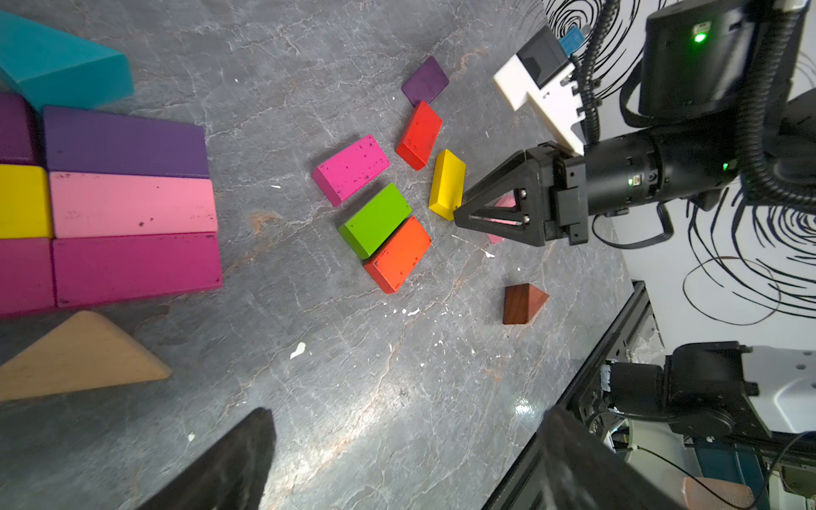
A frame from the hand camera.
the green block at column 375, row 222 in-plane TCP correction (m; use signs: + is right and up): [-0.02, 0.01]
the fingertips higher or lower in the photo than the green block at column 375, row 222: lower
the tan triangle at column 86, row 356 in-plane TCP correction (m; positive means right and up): [-0.13, 0.00]
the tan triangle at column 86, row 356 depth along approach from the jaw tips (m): 0.02
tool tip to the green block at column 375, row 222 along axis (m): 0.15
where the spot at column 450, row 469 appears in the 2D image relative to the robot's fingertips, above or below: below
